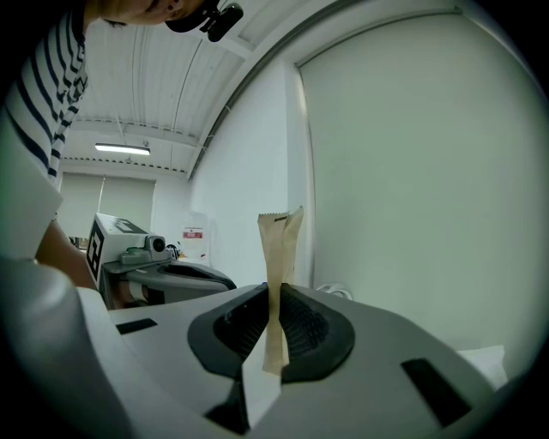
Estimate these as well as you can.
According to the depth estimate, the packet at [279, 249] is 4 in from the camera.
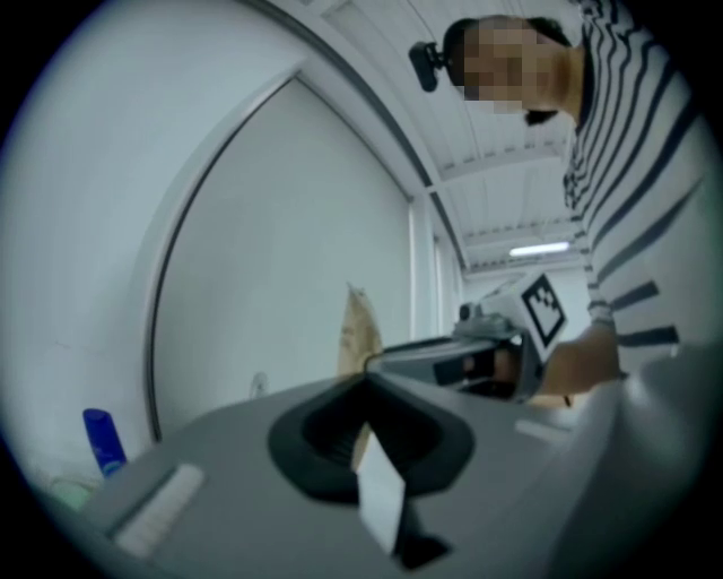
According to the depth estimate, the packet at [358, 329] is 6 in from the camera.
